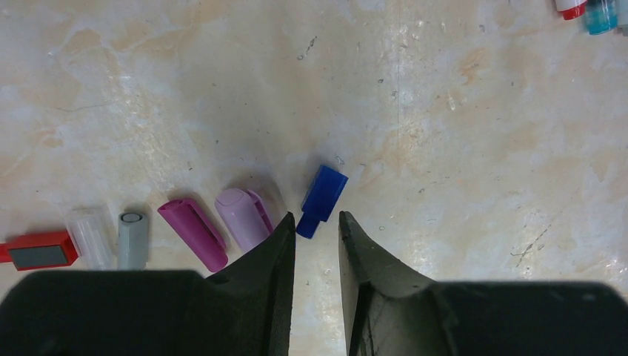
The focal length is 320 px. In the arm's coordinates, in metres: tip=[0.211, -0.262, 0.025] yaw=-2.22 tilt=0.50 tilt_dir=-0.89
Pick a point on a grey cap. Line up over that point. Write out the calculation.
Grey cap: pixel (132, 220)
Where the gripper would land: (317, 214)
Offset right in the picture ≈ -0.086 m
Offset up in the picture ≈ 0.000 m
Picture right, in the arm's axes = (cos(yaw), sin(yaw)) = (cos(-2.22), sin(-2.22)) = (-0.605, -0.797)
Picture up, in the arm's axes = (-sin(yaw), cos(yaw)) = (0.797, -0.605)
Move = offset right × picture right + offset up × picture up = -0.086 × (-0.605, -0.797) + 0.000 × (0.797, -0.605) = (0.052, 0.069) m
Goal = tip + move = (0.211, -0.262) + (0.052, 0.069) = (0.263, -0.193) m
Length of the move = √(0.052² + 0.069²) = 0.086 m
Already lined up (within 0.02 m)? 0.086 ≥ 0.02, so no
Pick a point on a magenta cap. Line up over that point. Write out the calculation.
Magenta cap: pixel (181, 213)
Where the gripper would land: (317, 214)
Offset right in the picture ≈ -0.062 m
Offset up in the picture ≈ 0.004 m
Picture right, in the arm's axes = (cos(yaw), sin(yaw)) = (cos(-2.22), sin(-2.22)) = (-0.605, -0.797)
Picture up, in the arm's axes = (-sin(yaw), cos(yaw)) = (0.797, -0.605)
Move = offset right × picture right + offset up × picture up = -0.062 × (-0.605, -0.797) + 0.004 × (0.797, -0.605) = (0.041, 0.047) m
Goal = tip + move = (0.211, -0.262) + (0.041, 0.047) = (0.252, -0.215) m
Length of the move = √(0.041² + 0.047²) = 0.062 m
Already lined up (within 0.02 m)? 0.062 ≥ 0.02, so no
